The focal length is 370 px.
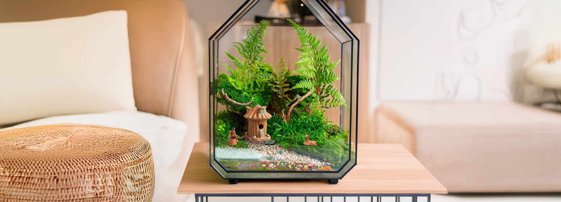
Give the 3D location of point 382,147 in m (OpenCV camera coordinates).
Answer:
(0.30, 0.14, 1.09)

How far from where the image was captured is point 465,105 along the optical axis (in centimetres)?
162

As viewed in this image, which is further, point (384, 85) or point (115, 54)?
point (384, 85)

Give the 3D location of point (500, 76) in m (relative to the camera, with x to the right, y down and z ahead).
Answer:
(0.95, -0.11, 1.62)

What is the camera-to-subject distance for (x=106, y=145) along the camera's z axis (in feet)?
2.95

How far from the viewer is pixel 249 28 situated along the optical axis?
2.63ft

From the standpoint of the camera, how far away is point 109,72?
1.31 metres

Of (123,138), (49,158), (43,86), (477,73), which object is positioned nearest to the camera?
(49,158)

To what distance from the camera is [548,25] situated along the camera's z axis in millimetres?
1569

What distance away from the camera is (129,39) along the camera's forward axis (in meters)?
1.47

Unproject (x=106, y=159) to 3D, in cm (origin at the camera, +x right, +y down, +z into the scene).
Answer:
(-39, 13, 83)

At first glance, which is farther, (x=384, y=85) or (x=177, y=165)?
(x=384, y=85)

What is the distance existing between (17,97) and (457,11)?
1.69m

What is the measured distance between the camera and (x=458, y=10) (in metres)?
1.57

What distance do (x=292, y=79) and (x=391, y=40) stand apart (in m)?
0.95

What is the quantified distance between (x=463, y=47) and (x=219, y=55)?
1.22 metres

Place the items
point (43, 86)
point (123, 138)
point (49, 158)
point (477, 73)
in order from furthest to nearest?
point (477, 73)
point (43, 86)
point (123, 138)
point (49, 158)

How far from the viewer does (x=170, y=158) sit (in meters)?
1.35

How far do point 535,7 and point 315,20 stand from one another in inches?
51.2

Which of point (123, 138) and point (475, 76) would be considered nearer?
point (123, 138)

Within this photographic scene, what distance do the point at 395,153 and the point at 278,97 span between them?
1.38 feet

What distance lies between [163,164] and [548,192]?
155cm

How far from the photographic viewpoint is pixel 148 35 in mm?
1476
